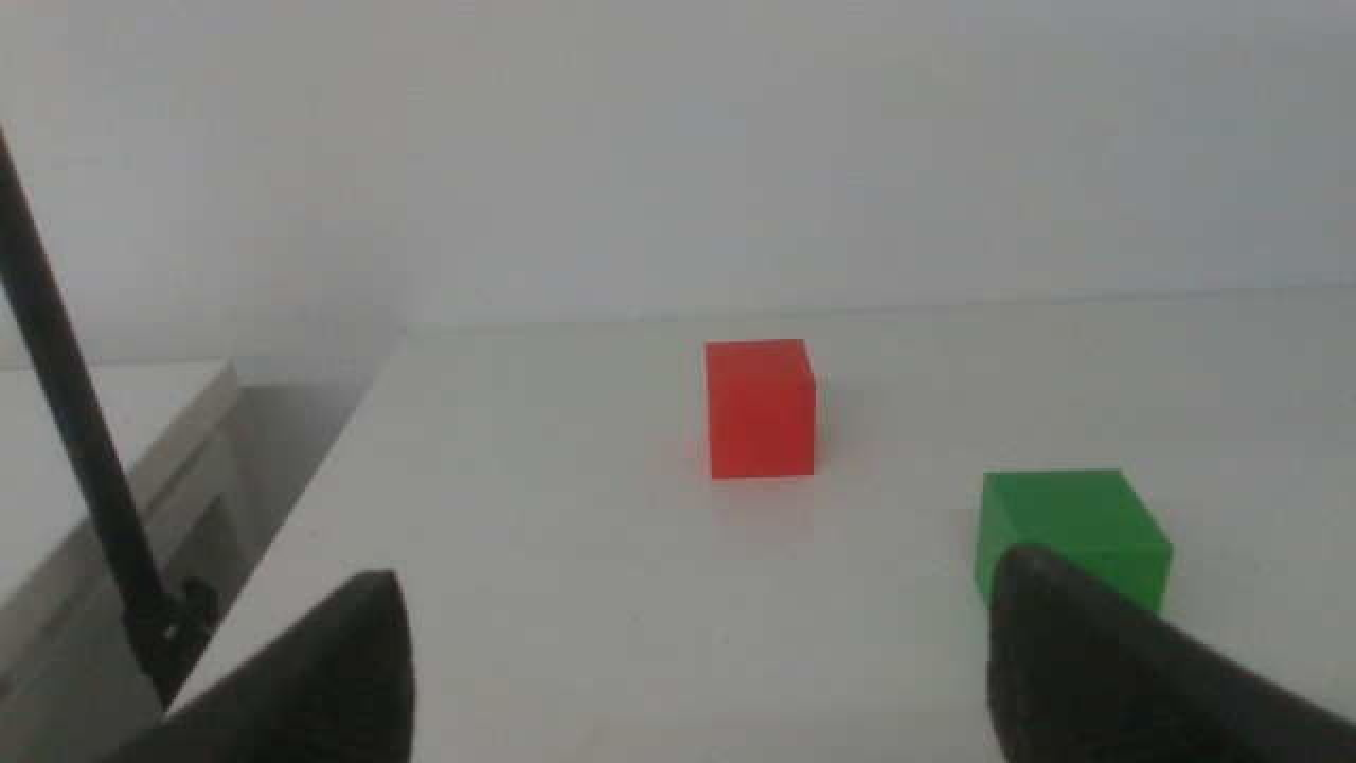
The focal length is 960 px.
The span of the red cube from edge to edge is 0.052 m.
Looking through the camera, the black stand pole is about 0.411 m away.
